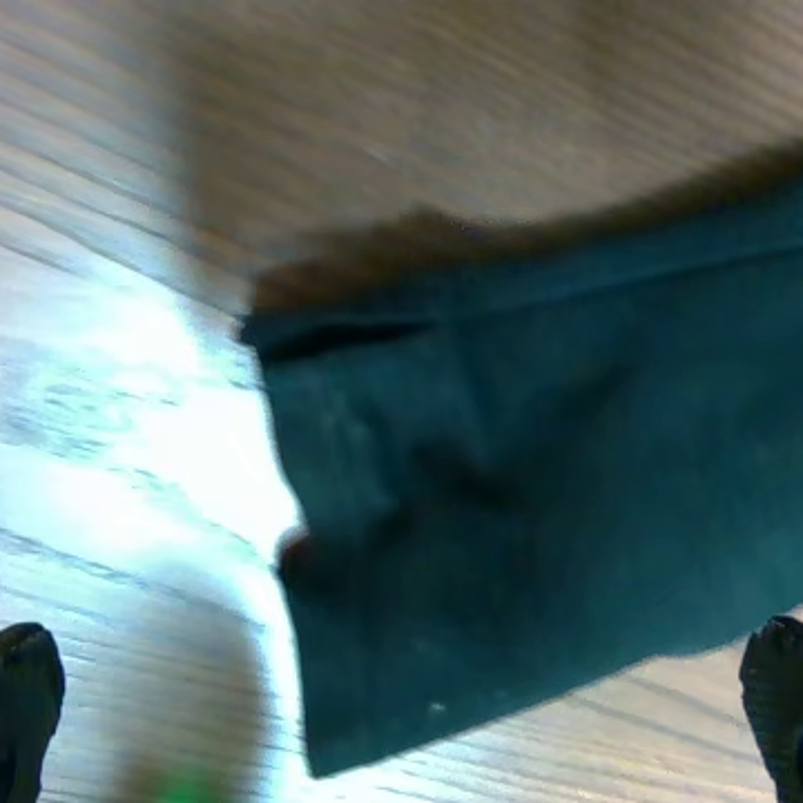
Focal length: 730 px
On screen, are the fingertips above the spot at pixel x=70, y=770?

Yes.

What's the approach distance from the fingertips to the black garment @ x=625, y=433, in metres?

Close to 0.09 metres.

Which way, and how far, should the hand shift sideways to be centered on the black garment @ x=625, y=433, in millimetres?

From here, 57 millimetres right.

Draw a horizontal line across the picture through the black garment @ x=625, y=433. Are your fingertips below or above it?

The fingertips appear below the black garment @ x=625, y=433 in the picture.

